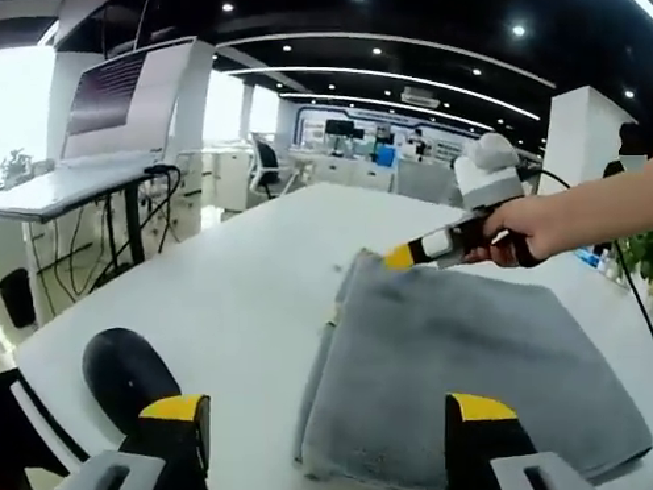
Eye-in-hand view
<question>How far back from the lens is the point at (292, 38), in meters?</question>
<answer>About 3.791 meters</answer>
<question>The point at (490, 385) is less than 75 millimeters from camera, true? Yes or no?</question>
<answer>No</answer>
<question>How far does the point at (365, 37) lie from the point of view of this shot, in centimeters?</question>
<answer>About 331.5 centimeters</answer>
